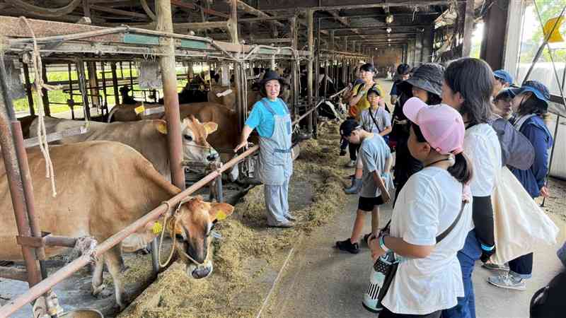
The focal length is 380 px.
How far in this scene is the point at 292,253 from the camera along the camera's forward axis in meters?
4.27

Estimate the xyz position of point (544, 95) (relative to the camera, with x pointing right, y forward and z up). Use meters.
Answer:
(2.31, 3.31, 0.56)

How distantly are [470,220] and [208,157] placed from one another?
3500 mm

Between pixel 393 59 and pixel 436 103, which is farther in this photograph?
pixel 393 59

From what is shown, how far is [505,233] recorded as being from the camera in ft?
8.16

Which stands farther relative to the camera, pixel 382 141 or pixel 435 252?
pixel 382 141

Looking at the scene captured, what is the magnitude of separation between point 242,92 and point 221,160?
175cm

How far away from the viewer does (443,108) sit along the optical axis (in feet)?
5.84

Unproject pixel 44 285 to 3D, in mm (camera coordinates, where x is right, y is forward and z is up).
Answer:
(-1022, 1605, -540)

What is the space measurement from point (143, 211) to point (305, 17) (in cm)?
904

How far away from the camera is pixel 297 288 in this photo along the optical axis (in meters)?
3.65

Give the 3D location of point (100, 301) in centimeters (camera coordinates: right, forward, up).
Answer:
(-172, 354, -134)

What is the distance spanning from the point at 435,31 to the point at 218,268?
13052 millimetres

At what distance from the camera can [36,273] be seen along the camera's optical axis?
203 cm

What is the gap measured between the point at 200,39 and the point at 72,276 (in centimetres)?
277

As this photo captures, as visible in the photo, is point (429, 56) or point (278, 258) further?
point (429, 56)

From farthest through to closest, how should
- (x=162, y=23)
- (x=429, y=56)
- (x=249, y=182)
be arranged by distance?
(x=429, y=56), (x=249, y=182), (x=162, y=23)

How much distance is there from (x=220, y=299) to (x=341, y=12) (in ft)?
28.9

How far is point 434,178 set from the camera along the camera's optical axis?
1763 millimetres

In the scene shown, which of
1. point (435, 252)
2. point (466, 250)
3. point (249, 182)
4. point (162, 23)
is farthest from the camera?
point (249, 182)

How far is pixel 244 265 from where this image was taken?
3.99 meters

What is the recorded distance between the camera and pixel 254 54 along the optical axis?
211 inches

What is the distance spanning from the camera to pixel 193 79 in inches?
550
